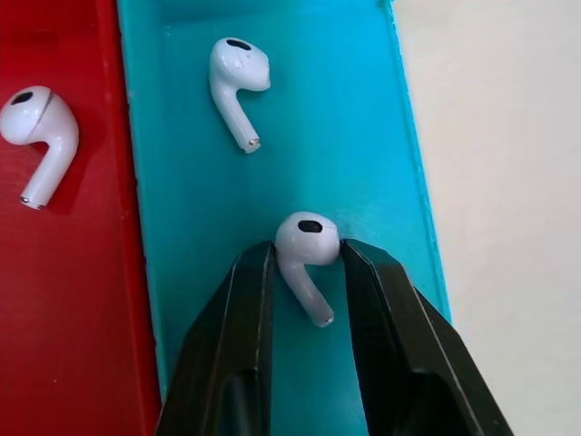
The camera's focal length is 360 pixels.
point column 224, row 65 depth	97mm
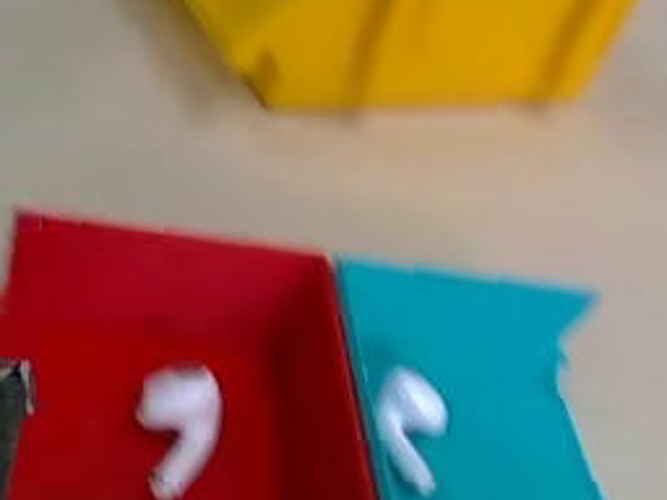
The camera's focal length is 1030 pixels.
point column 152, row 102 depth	338mm
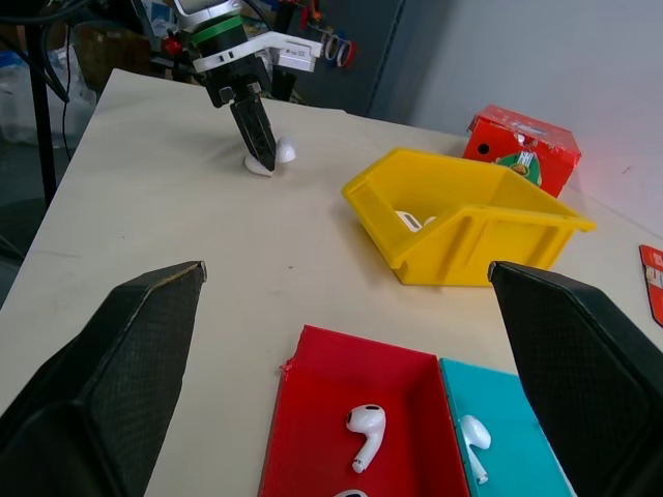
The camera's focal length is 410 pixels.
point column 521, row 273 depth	89mm
